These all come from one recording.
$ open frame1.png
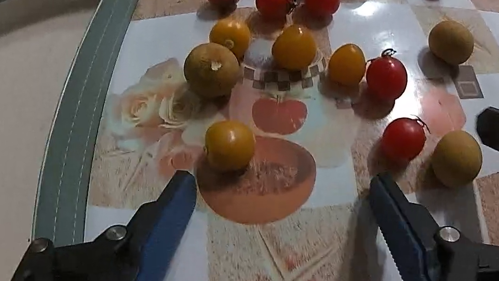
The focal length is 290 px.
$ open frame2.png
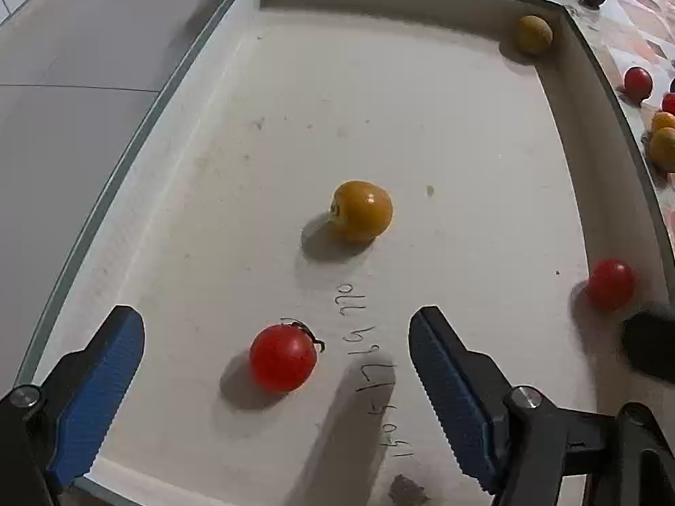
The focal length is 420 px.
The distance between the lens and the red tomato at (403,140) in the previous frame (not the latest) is 11.4 cm.
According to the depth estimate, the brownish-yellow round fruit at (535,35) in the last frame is 20.7 cm from the camera.
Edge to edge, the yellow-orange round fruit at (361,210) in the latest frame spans 2.2 cm.
